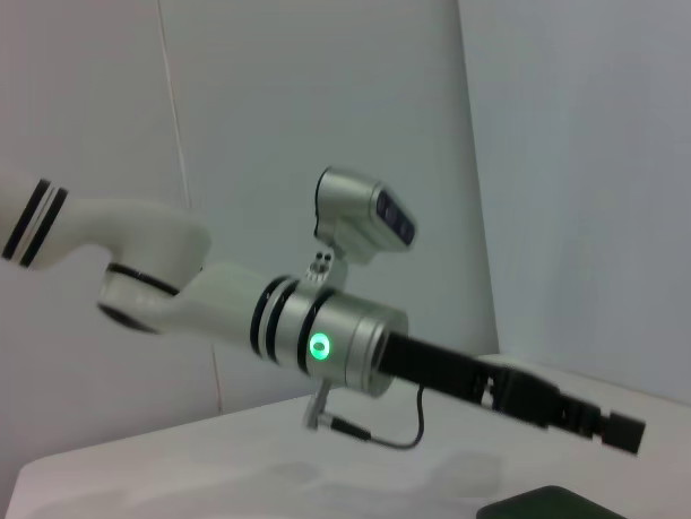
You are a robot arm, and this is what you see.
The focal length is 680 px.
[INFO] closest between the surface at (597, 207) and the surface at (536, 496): the surface at (536, 496)
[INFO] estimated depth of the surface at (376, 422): 714mm
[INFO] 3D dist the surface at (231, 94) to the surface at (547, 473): 518mm
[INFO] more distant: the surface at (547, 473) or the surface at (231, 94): the surface at (231, 94)
